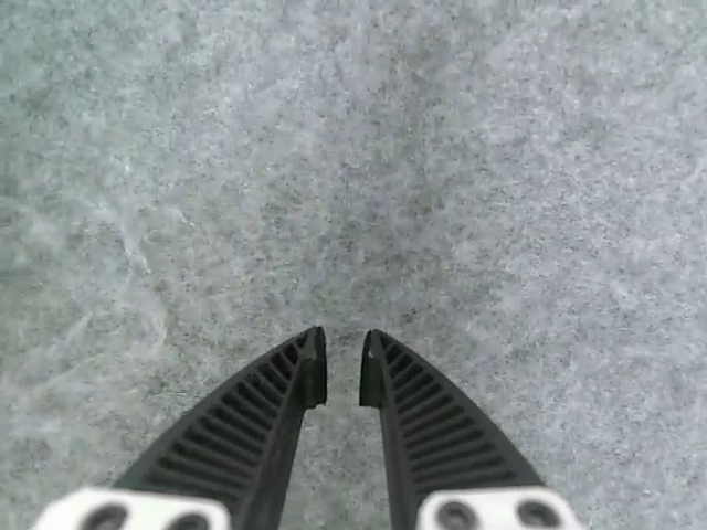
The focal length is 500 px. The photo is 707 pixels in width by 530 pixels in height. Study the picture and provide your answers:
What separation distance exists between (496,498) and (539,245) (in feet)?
0.409

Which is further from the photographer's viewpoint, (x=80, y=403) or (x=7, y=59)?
(x=7, y=59)

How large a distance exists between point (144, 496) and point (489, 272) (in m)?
0.137

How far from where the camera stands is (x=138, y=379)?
172 mm

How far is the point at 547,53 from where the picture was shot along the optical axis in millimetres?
198

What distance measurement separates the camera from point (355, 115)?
19.2 centimetres

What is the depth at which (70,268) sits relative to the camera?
0.179 m

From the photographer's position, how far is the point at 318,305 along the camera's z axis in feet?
0.586

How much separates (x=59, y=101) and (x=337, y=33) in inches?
4.31

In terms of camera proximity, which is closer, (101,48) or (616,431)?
(616,431)

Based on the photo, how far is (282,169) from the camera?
0.187 meters

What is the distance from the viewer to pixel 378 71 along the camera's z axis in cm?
19.5

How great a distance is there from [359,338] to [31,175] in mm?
136

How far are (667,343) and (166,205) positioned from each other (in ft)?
0.615

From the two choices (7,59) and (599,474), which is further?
(7,59)

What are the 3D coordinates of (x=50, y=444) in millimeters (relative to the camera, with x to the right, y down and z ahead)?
(-106, 60, 168)

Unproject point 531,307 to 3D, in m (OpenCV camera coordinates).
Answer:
(0.060, 0.015, 0.180)

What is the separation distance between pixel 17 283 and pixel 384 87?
0.501ft

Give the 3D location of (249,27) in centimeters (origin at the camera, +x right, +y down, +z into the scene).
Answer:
(-4.6, -9.4, 19.8)

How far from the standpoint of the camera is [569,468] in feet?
0.556

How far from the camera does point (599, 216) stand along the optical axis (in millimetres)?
187
